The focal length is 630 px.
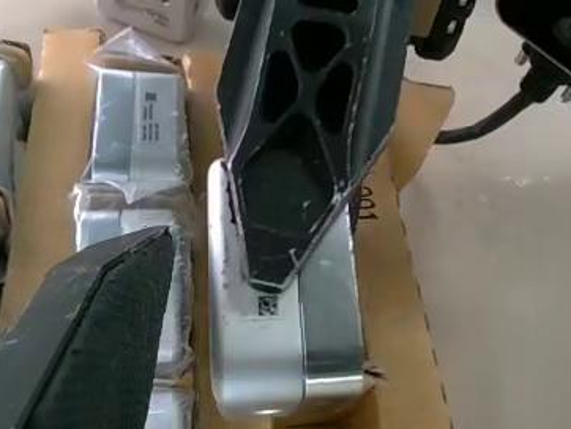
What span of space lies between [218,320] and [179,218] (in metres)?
0.065

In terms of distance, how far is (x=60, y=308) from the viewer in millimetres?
73

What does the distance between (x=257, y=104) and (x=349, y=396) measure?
4.7 centimetres

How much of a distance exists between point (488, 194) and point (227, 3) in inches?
5.48

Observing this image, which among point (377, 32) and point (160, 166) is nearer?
point (377, 32)

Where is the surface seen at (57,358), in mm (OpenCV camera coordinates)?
(-23, 15, 65)

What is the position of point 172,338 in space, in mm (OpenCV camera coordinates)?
(-24, 27, 135)

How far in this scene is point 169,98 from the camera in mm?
175

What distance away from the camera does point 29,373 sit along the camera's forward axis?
0.063m

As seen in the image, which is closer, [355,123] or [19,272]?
[355,123]

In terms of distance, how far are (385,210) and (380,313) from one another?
32 millimetres

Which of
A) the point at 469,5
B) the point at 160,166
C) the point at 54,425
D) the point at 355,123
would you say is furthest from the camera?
the point at 160,166

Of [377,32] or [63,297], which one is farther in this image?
[377,32]

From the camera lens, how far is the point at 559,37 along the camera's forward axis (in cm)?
14.3

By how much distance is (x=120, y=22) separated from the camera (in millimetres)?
252

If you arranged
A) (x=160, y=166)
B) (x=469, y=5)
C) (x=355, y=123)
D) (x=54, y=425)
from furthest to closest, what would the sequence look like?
(x=160, y=166), (x=469, y=5), (x=355, y=123), (x=54, y=425)

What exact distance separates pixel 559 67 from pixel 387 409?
0.094 meters

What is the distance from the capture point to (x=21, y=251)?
155 millimetres

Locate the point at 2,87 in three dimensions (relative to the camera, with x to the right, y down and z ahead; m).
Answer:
(-0.075, -0.034, 0.169)

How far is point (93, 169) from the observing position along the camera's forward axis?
0.156 m

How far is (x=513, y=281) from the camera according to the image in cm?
21.5

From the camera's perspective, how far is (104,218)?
14.8 centimetres

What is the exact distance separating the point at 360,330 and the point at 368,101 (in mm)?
36
